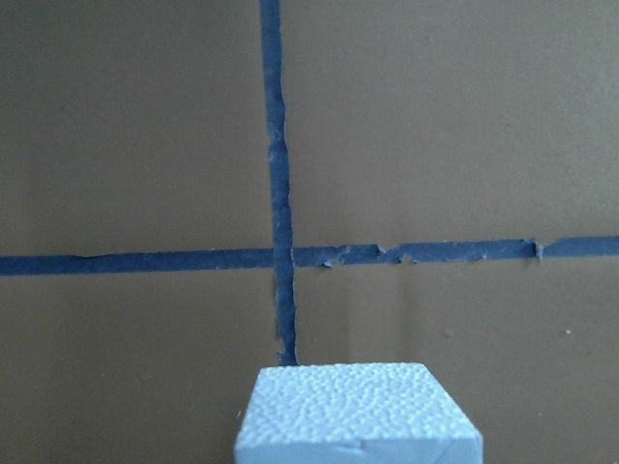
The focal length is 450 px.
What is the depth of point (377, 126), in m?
0.223
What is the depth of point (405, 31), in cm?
22.3
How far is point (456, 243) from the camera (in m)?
0.222
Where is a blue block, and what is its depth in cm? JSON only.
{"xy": [338, 413], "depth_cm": 9.5}
